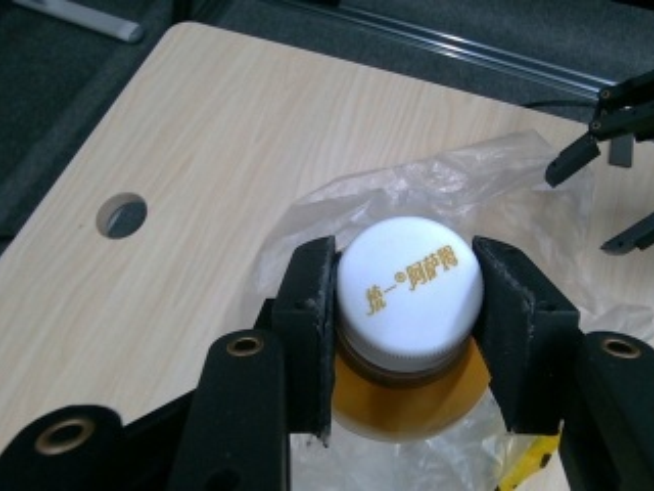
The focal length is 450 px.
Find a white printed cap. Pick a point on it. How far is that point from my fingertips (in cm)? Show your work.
Where the fingertips would meet: pixel (403, 275), depth ≈ 11.4 cm
White printed cap: pixel (409, 281), depth ≈ 9.2 cm
Ahead = object depth - fingertip depth = 9.2 - 11.4 = -2.2 cm
Right of the fingertips ≈ -0.1 cm
Down from the fingertips ≈ 0.0 cm
Total distance = sqrt(ahead^2 + right^2 + down^2) = sqrt((-2.2)^2 + (-0.1)^2 + 0.0^2) = 2.2 cm
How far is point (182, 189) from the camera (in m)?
0.433
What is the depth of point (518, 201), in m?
0.410
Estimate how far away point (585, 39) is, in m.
1.359
